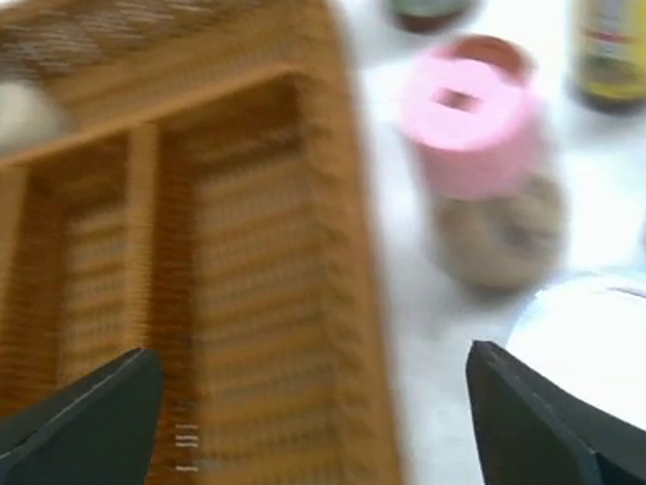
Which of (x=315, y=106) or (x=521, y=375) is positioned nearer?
(x=521, y=375)

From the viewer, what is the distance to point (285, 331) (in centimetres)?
31.4

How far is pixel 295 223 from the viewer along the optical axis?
0.340 m

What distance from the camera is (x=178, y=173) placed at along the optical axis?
350 mm

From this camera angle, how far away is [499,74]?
0.217 metres

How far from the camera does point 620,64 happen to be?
28.0 centimetres

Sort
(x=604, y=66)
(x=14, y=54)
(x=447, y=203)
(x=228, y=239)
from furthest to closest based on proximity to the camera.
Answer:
1. (x=14, y=54)
2. (x=228, y=239)
3. (x=604, y=66)
4. (x=447, y=203)

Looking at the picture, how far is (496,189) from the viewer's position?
0.227 m

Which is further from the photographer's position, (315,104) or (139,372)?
(315,104)

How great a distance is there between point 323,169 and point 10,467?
0.701 feet

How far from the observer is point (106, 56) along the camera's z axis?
17.57 inches

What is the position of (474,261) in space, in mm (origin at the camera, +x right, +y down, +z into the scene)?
(63, 8, 273)

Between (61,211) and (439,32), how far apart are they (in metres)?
0.238

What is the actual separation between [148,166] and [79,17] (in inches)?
6.24

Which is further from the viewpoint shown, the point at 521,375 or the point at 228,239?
the point at 228,239

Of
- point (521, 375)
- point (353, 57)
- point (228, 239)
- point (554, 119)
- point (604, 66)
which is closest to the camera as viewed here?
point (521, 375)

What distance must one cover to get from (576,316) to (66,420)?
145 millimetres

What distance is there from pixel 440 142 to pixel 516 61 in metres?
0.038

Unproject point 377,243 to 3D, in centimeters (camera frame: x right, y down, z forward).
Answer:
(2.7, 0.1, 32.8)

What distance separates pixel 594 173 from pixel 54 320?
28.6cm

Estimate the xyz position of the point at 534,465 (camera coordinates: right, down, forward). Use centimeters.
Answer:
(3.3, 3.4, 9.9)

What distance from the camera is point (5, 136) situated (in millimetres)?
392

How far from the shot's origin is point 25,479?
0.086 meters
